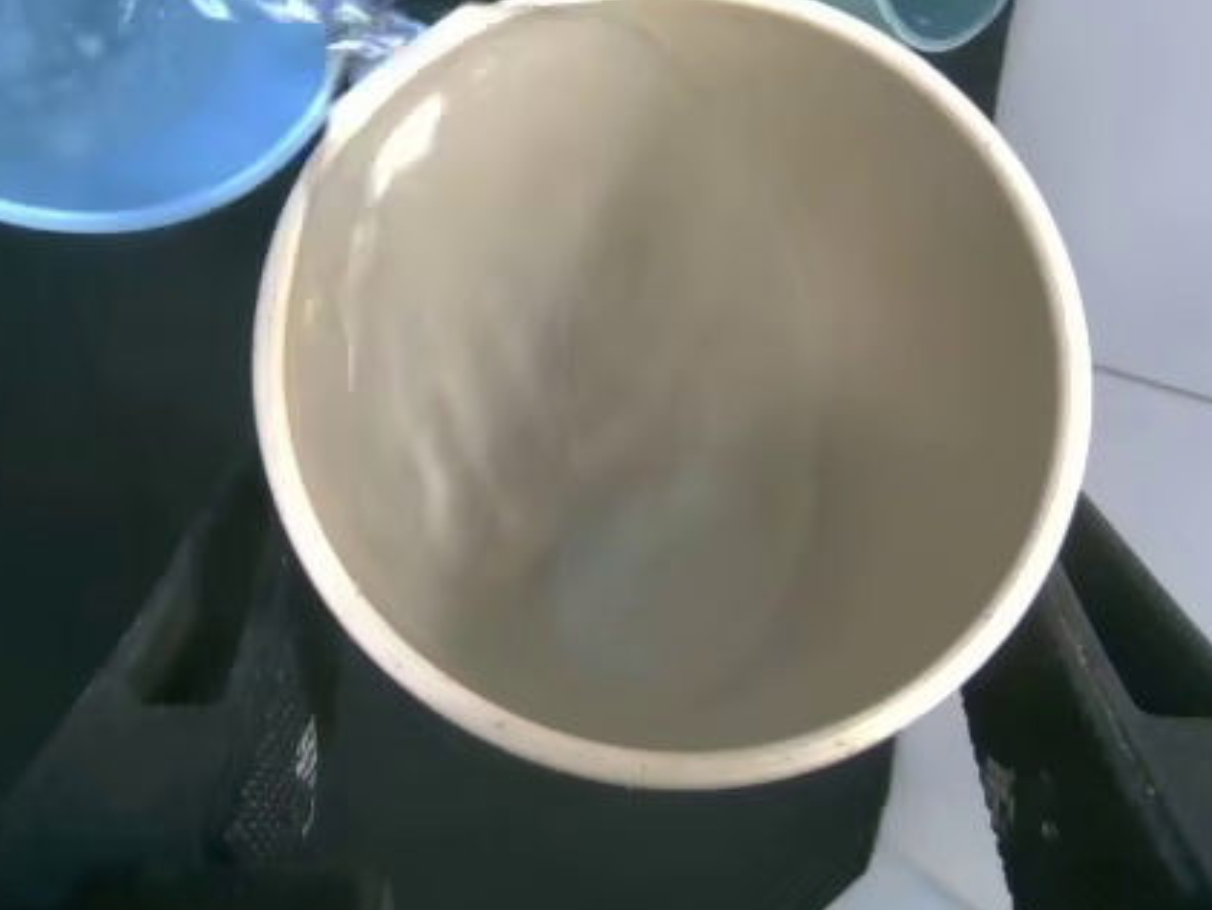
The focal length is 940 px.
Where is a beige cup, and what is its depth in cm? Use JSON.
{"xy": [672, 358], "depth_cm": 12.1}
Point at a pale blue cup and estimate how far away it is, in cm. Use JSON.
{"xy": [90, 113], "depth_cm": 17.3}
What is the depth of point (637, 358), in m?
0.12
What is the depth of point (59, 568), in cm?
23.4
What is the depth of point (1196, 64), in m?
0.39
